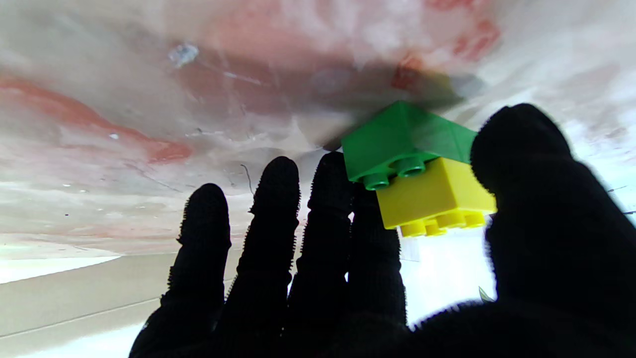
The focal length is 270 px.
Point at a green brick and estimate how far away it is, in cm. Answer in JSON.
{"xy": [407, 137], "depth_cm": 9.0}
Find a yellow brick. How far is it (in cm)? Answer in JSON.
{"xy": [434, 202], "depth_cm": 9.5}
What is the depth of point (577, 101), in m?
0.111
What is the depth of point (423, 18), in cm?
6.7
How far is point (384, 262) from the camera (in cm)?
11.1
